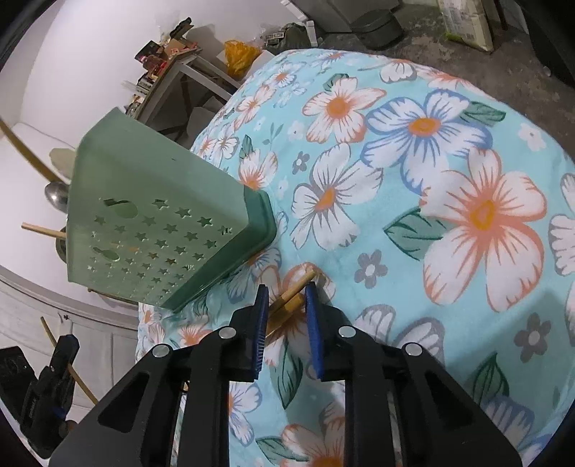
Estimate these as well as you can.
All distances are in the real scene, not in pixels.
Operator: What's the spatial distance between point (x=145, y=214) and point (x=128, y=308)? A rough figure will do.
Robot: approximately 185 cm
Operator: What's the spatial distance between point (x=112, y=144) and point (x=231, y=329)? A rough figure will do.
Robot: approximately 11 cm
Operator: What's the spatial distance between point (x=111, y=153) and point (x=305, y=296)? A rough figure will do.
Robot: approximately 13 cm
Operator: depth of point (x=145, y=214)
A rough figure will do.
Robot: approximately 12 cm
Operator: Less than 6.5 cm between the lens and point (x=321, y=425)? Answer yes or no.
Robot: no
Operator: For this image, determine the depth of point (x=112, y=144). A rough figure will do.
Robot: approximately 8 cm
